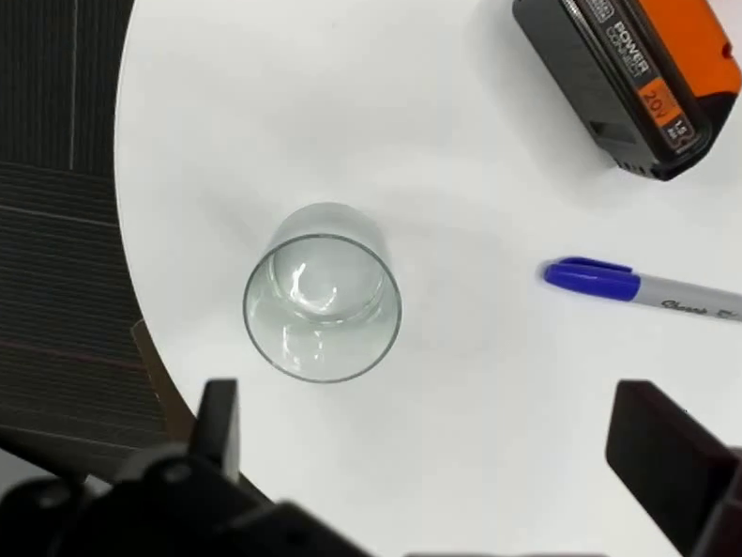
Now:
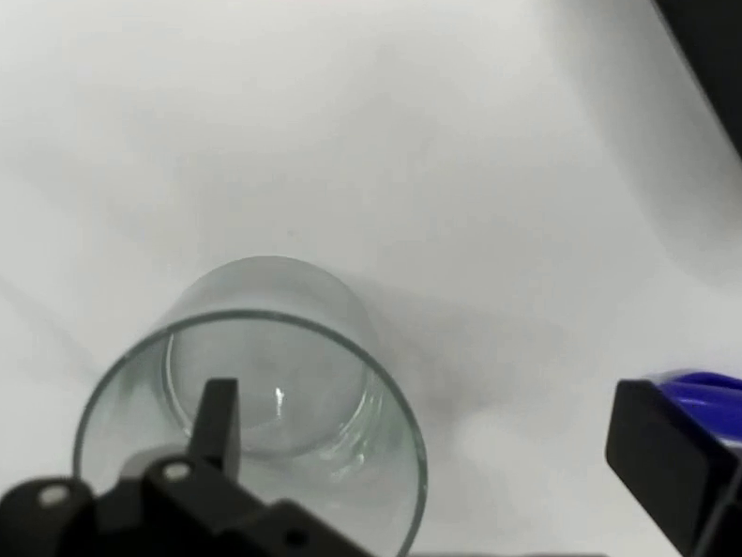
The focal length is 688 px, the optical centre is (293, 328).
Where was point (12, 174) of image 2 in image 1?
[184, 163]
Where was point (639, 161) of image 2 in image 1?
[531, 137]
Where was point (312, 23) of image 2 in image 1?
[343, 72]
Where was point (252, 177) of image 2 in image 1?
[313, 158]
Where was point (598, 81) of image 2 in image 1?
[505, 94]
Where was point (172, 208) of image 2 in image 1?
[270, 178]
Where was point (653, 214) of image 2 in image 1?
[541, 167]
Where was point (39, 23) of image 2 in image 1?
[196, 82]
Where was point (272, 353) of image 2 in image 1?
[328, 256]
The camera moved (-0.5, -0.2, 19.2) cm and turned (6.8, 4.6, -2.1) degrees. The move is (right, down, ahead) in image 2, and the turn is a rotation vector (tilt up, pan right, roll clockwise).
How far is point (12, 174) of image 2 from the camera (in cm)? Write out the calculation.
Match in image 1: (184, 163)
Lens distortion: small
Without the rotation = (184, 163) rotated by (-6.8, -4.6, 2.1) degrees = (134, 241)
Shift in x = 134 - 12 = 122 px
Pixels from centre = 134 - 293 = -159 px
Depth = (focal length × move right - pixels from centre × move ahead) / shift = (688 × (-0.5) - (-159) × 19.2) / 122 = (-344 - (-3052.8)) / 122 = 2708.8 / 122 = 22.2 cm
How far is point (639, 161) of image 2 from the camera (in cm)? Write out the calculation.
Match in image 1: (531, 137)
Lens distortion: small
Without the rotation = (531, 137) rotated by (-6.8, -4.6, 2.1) degrees = (471, 233)
Shift in x = 471 - 639 = -168 px
Pixels from centre = 471 - 293 = 178 px
Depth = (focal length × move right - pixels from centre × move ahead) / shift = (688 × (-0.5) - 178 × 19.2) / (-168) = (-344 - 3417.6) / (-168) = -3761.6 / (-168) = 22.4 cm
